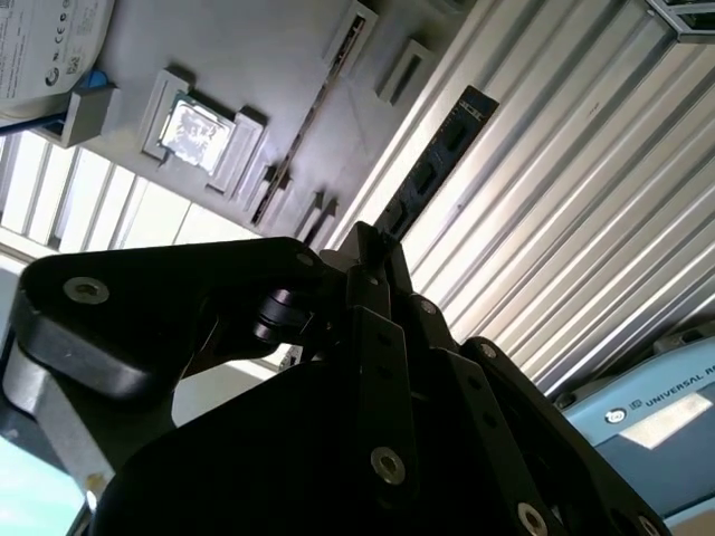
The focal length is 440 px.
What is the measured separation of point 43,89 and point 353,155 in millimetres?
166

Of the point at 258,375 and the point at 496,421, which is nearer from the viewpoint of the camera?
the point at 496,421

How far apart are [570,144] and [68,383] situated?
0.997 ft

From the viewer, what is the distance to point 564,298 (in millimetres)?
350

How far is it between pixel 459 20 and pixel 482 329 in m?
0.227

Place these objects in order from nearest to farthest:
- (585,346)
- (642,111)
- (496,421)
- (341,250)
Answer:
(496,421) < (341,250) < (642,111) < (585,346)

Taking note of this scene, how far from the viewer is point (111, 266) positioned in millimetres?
79

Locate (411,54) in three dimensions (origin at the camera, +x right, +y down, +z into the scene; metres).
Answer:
(0.030, -0.116, 0.239)

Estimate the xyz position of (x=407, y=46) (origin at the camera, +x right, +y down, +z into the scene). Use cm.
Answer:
(2.9, -12.6, 25.0)

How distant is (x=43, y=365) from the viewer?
0.068 m

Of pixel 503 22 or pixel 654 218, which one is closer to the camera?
pixel 503 22

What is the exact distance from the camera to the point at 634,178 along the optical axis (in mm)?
299

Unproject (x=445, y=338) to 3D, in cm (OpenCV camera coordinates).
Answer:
(2.3, 1.8, 11.3)

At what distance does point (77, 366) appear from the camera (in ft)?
0.218

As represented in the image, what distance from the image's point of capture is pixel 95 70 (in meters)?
0.250

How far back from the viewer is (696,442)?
0.384 meters

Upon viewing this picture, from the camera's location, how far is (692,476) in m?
0.410

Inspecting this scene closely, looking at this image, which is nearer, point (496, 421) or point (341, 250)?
point (496, 421)

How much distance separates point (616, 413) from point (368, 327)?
0.347 metres

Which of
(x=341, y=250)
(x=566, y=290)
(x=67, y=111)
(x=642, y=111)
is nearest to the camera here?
(x=341, y=250)

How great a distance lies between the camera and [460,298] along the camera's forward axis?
347mm

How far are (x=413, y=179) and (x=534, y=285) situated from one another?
239 millimetres

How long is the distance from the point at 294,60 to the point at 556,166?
0.599 feet
